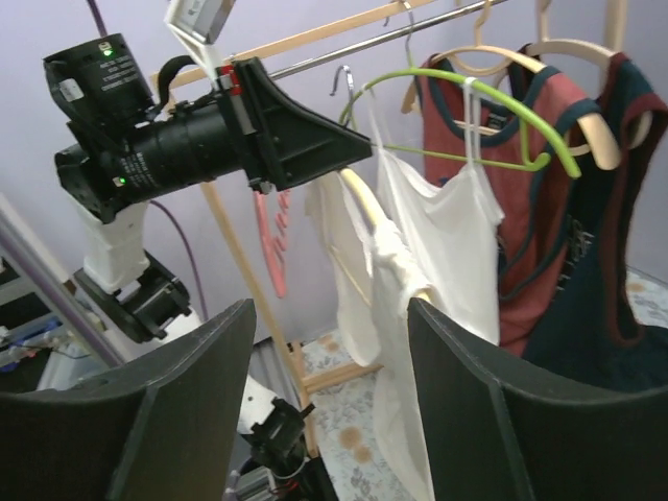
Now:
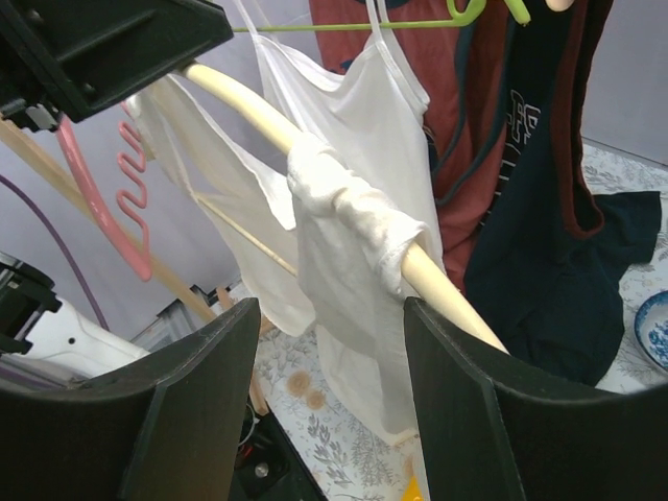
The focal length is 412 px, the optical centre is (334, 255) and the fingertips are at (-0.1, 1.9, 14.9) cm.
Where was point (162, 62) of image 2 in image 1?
[330, 165]
